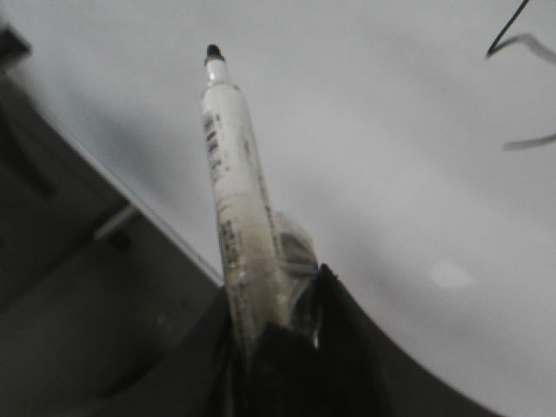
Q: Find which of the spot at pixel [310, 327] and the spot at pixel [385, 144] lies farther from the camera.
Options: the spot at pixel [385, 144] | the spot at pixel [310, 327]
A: the spot at pixel [385, 144]
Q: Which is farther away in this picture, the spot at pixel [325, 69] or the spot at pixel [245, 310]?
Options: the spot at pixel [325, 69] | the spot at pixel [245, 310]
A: the spot at pixel [325, 69]
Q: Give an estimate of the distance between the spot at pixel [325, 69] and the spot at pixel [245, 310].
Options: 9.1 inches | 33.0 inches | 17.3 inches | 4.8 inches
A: 9.1 inches
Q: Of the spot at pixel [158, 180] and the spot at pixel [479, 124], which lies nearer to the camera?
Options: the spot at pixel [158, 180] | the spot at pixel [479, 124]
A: the spot at pixel [479, 124]
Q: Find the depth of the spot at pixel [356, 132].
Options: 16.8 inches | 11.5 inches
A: 11.5 inches
